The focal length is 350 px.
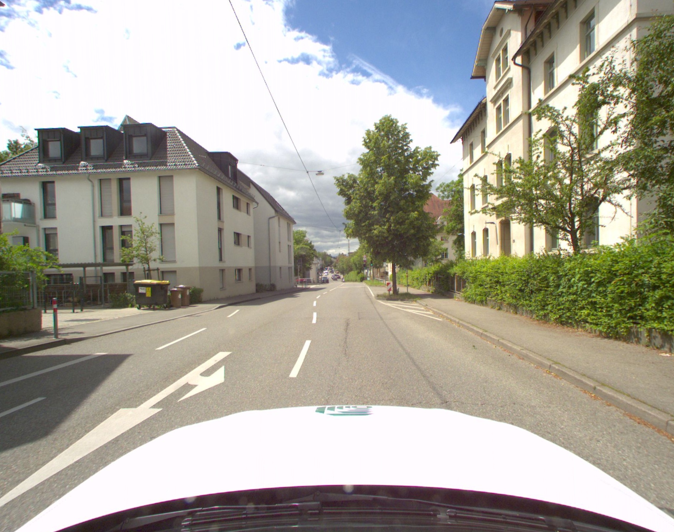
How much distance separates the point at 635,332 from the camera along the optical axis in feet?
20.2

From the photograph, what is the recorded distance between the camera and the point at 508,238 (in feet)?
71.6

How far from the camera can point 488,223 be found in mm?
25229

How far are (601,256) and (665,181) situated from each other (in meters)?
1.92

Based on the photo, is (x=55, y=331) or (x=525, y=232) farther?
(x=525, y=232)

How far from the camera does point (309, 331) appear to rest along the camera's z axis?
9.39 metres

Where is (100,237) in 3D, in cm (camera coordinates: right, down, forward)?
(-1451, -170, 2145)

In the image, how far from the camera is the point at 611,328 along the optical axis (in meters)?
6.71

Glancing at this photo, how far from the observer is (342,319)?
12.1 metres

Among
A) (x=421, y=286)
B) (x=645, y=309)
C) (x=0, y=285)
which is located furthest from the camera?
(x=421, y=286)

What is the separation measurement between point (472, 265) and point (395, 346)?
9.75m

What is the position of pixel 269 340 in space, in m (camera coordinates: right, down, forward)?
(-1.58, 1.73, 8.14)

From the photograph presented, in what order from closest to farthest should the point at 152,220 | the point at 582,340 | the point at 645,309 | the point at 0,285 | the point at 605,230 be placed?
1. the point at 645,309
2. the point at 582,340
3. the point at 0,285
4. the point at 605,230
5. the point at 152,220

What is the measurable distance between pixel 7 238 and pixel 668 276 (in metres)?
14.7

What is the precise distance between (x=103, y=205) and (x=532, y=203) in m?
23.1

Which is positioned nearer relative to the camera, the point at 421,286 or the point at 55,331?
the point at 55,331

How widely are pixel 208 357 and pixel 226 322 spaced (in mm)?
5037

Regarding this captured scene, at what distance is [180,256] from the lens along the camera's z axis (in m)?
21.0

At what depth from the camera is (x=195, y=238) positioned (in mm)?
20913

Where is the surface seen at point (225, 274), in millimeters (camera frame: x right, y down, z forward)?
(-8035, 653, 25020)

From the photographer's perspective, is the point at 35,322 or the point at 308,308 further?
the point at 308,308

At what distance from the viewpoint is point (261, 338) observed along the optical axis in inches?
334

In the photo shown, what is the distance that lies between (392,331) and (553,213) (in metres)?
5.32
